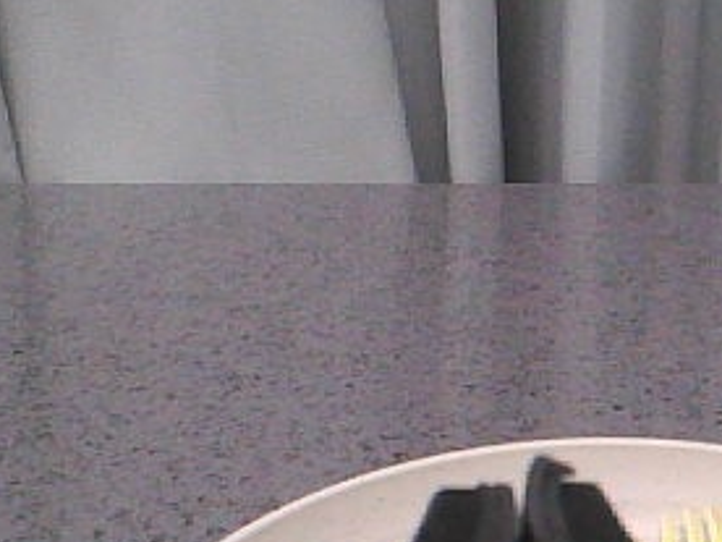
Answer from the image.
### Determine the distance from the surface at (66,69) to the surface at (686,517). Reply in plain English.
I'd say 44.4 cm.

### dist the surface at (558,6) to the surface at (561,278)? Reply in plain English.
18.7 cm or so.

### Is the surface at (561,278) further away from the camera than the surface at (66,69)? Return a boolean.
false

